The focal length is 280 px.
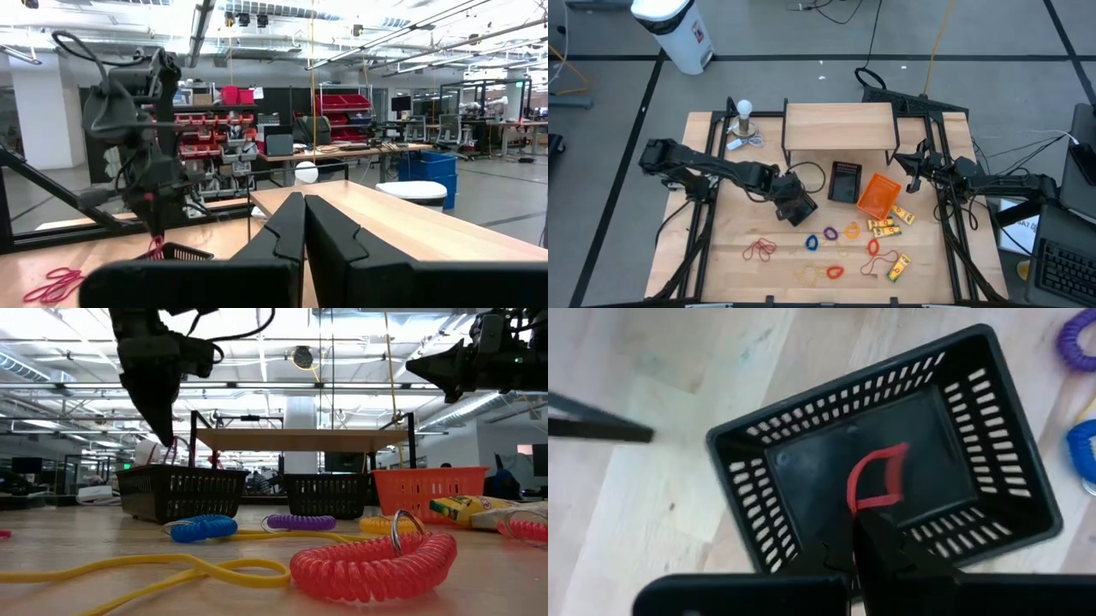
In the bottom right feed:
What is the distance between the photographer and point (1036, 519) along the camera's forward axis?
145 millimetres

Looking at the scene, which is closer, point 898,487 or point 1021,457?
point 1021,457

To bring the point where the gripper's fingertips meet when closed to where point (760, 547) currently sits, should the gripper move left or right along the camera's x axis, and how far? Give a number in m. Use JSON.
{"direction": "left", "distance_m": 0.047}

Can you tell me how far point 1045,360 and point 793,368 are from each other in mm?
175

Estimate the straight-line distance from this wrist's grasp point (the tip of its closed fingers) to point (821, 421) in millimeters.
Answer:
87

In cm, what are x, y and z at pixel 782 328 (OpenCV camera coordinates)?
(-2.9, -9.8, 19.7)

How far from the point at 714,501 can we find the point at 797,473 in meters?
0.067

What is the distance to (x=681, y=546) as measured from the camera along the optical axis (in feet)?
0.688

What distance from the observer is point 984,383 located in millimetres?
158

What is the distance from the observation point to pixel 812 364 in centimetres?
19.8

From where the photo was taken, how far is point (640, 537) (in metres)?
0.211

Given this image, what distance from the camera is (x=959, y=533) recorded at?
166 mm

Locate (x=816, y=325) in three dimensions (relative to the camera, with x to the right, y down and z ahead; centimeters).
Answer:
(-0.6, -9.9, 19.6)

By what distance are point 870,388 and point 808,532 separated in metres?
0.108

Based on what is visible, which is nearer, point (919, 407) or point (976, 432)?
point (976, 432)

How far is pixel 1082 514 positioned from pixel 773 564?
0.216 metres

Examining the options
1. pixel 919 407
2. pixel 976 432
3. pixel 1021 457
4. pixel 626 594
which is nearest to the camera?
pixel 1021 457

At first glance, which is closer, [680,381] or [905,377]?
[905,377]

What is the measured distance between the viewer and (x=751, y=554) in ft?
0.505

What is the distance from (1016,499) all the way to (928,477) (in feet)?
0.175

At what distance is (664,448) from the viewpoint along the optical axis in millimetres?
206

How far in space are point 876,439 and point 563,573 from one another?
0.262 metres

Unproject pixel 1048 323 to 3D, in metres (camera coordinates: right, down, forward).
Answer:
(0.154, -0.097, 0.188)

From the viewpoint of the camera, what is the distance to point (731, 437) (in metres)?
0.153

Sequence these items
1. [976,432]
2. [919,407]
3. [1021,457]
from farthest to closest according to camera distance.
1. [919,407]
2. [976,432]
3. [1021,457]

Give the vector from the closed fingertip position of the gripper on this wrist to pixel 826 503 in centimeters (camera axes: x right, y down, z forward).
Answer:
(-0.9, 0.9, 8.8)

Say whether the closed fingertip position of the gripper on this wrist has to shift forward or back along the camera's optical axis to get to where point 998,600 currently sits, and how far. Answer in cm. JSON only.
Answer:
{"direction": "back", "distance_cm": 7.3}
